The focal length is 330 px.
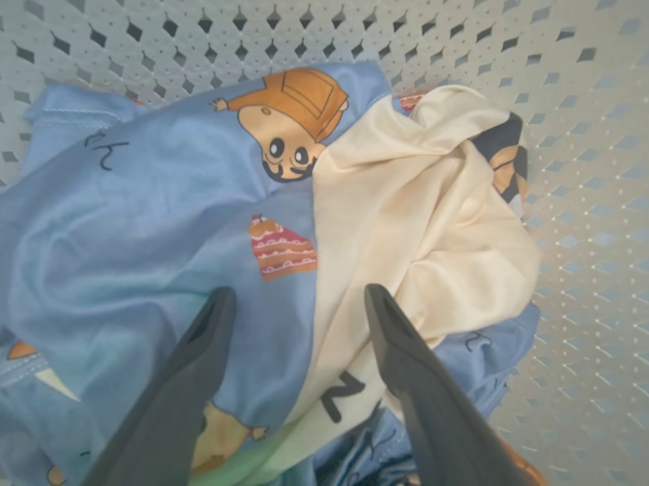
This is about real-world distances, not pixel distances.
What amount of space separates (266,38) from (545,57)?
9.8 cm

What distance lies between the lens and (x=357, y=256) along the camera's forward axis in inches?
3.63

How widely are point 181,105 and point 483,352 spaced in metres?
0.122

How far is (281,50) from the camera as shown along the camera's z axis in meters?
0.109

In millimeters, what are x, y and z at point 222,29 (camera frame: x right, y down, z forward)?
(-31, -64, 94)

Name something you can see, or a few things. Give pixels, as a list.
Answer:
- clothes (132, 223)

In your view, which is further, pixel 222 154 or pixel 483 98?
pixel 483 98

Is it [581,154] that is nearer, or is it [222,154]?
[222,154]

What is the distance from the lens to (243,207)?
89 millimetres

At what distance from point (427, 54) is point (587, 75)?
0.055m

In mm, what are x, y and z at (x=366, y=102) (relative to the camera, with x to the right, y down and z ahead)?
(15, -51, 120)

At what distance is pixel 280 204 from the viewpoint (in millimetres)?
93

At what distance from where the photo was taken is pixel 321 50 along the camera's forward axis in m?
0.114

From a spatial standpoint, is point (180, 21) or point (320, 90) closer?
point (180, 21)

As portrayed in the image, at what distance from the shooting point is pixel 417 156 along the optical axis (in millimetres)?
123

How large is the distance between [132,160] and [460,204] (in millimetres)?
105

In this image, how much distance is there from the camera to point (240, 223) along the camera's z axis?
0.274 feet

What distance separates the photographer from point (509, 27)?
11.2 centimetres
